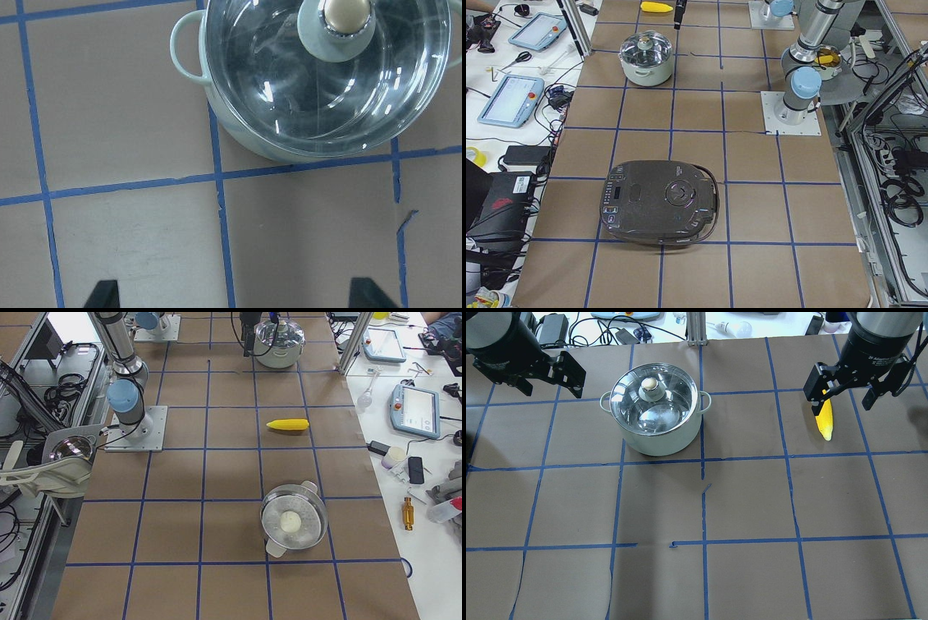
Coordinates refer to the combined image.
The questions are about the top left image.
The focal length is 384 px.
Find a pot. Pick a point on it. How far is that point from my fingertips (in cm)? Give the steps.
Where the fingertips would meet: pixel (233, 288), depth ≈ 15.9 cm
Pot: pixel (265, 139), depth ≈ 38.0 cm
Ahead = object depth - fingertip depth = 38.0 - 15.9 = 22.1 cm
Right of the fingertips ≈ 4.7 cm
Down from the fingertips ≈ -9.4 cm
Straight-line distance = sqrt(ahead^2 + right^2 + down^2) = sqrt(22.1^2 + 4.7^2 + (-9.4)^2) = 24.5 cm
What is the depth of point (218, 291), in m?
0.531
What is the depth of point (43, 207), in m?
0.524
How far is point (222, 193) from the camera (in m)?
0.521
